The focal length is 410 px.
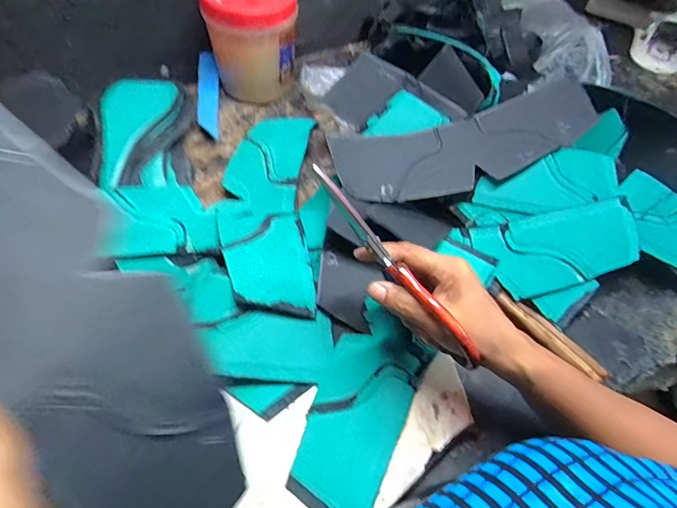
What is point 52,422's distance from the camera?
0.550ft

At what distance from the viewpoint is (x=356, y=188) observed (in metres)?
0.449

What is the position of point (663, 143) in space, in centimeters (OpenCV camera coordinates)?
(45.5, -15.4, 57.6)

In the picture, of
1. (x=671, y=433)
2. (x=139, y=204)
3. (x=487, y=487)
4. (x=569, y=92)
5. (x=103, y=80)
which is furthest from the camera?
(x=103, y=80)

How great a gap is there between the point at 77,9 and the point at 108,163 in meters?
0.219

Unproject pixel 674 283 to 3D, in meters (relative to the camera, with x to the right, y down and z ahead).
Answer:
(0.391, 0.035, 0.479)

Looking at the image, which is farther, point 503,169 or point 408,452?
point 503,169

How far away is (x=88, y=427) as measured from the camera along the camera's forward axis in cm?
17.8

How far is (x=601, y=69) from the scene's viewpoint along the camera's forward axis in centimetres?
61.1

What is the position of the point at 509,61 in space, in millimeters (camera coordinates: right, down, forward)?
(254, -285, 610)

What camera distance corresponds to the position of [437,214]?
475mm

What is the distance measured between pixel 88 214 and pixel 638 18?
98.6cm

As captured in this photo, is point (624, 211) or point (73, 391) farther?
point (624, 211)

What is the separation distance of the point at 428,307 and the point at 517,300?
18.4 centimetres

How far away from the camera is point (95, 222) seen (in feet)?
0.648

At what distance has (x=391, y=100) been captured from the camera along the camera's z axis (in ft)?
1.592

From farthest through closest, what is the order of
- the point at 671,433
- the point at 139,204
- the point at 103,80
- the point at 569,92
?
1. the point at 103,80
2. the point at 569,92
3. the point at 139,204
4. the point at 671,433

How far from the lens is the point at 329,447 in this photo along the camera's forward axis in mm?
349

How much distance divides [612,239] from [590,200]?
49mm

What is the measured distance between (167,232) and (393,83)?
0.305 meters

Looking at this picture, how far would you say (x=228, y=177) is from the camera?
498 mm

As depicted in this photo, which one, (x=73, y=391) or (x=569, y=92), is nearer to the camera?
(x=73, y=391)

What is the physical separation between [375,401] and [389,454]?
4.4cm
